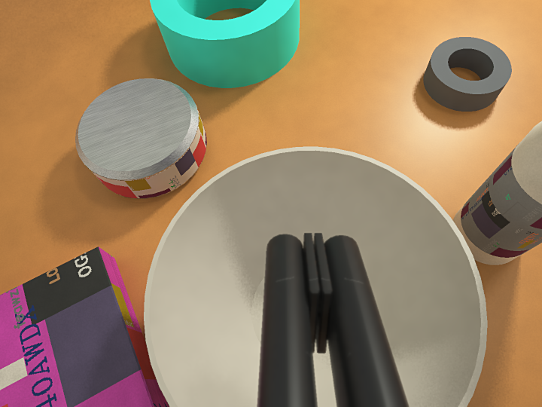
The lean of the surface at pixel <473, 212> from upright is 0 deg.
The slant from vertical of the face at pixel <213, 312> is 39 deg.
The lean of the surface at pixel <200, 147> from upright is 0 deg.
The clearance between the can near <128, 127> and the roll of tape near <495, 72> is 17 cm.
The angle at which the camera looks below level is 64 deg.
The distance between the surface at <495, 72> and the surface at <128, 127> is 26 cm.
